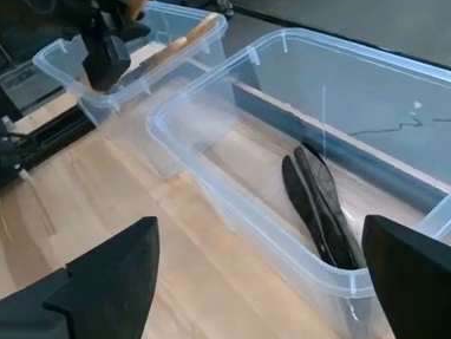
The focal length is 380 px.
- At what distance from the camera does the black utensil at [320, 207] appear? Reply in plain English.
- Measured from the camera, the black utensil at [320, 207] is 410 mm away.
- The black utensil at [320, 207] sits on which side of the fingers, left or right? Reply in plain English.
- To bring the tool in line with the black utensil at [320, 207], nudge it right.
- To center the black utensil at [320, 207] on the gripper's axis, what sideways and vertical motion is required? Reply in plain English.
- Aligning the claw with the black utensil at [320, 207] in the gripper's own frame takes 83 mm right and 130 mm down.
